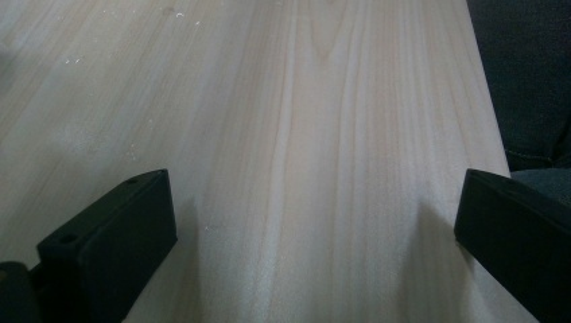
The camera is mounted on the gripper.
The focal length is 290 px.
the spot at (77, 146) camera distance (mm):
114
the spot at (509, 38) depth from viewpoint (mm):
231
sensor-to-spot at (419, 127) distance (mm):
121
